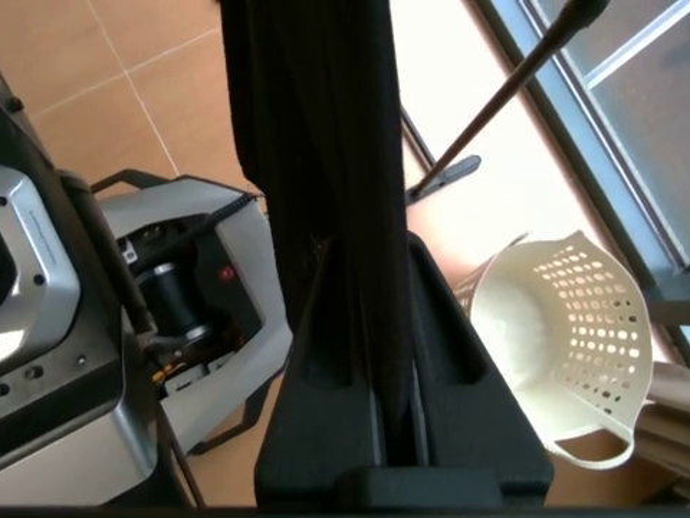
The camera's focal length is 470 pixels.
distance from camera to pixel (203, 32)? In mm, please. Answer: 1202 millimeters
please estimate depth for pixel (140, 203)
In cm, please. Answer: 92.9 centimeters
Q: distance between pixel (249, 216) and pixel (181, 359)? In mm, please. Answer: 347 millimeters
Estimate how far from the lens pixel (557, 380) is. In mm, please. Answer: 1135 millimeters
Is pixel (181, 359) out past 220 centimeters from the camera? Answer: No
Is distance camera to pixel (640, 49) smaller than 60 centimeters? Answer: No
